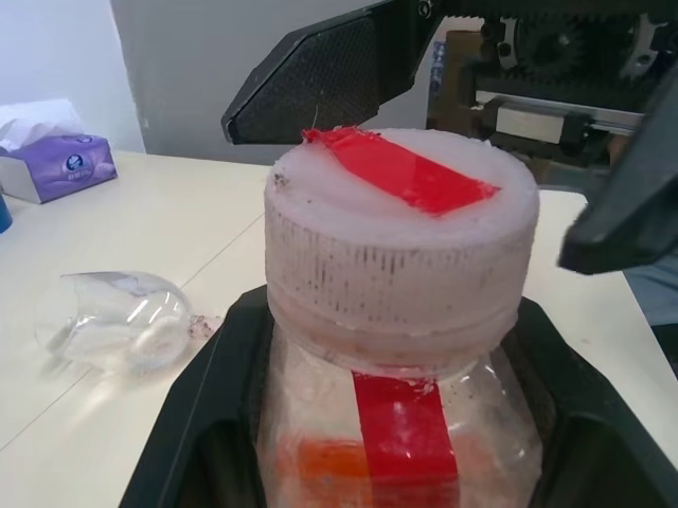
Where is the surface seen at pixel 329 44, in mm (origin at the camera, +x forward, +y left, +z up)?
(99, 2, 50)

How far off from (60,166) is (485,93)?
1.984 ft

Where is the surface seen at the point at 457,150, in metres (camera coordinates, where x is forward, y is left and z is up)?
(0.071, -0.020, 0.018)

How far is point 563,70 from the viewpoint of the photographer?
105 mm

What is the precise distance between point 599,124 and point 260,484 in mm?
110

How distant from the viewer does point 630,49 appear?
0.096m

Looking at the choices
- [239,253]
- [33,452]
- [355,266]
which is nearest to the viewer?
[355,266]

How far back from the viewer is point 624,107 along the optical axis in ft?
0.324

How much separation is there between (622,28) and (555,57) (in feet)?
0.048

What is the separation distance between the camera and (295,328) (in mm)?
63

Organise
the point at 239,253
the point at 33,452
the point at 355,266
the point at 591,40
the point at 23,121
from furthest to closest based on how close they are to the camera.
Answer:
the point at 23,121 → the point at 239,253 → the point at 33,452 → the point at 591,40 → the point at 355,266

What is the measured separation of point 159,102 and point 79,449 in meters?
0.699

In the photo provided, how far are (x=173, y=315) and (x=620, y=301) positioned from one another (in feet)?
1.146

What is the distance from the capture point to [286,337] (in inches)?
2.67

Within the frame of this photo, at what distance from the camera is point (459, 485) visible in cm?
6.0

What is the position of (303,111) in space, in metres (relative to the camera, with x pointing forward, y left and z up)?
(0.098, 0.008, 0.034)

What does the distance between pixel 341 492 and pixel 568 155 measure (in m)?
0.099

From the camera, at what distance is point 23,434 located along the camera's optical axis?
0.247 m

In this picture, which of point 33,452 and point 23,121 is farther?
point 23,121

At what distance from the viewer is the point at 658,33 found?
93 millimetres

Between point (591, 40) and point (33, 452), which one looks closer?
point (591, 40)

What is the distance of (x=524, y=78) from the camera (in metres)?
0.113
